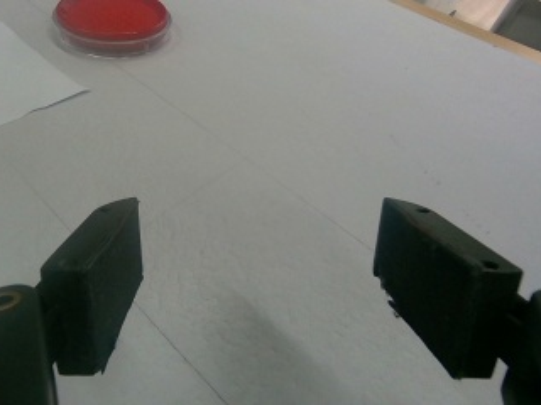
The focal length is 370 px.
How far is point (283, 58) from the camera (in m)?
0.268
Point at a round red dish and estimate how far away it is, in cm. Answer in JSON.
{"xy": [109, 27], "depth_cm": 23.8}
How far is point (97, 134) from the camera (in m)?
0.191
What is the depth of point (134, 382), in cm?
11.8
